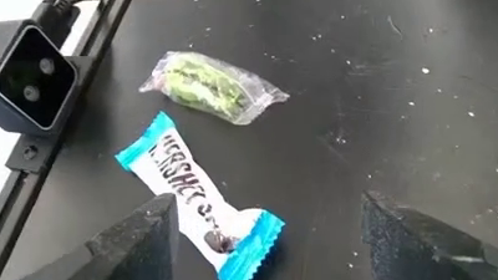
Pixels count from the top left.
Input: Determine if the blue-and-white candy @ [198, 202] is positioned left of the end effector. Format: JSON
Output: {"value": true}
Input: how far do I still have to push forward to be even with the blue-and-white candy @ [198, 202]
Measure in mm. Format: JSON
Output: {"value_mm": 59}
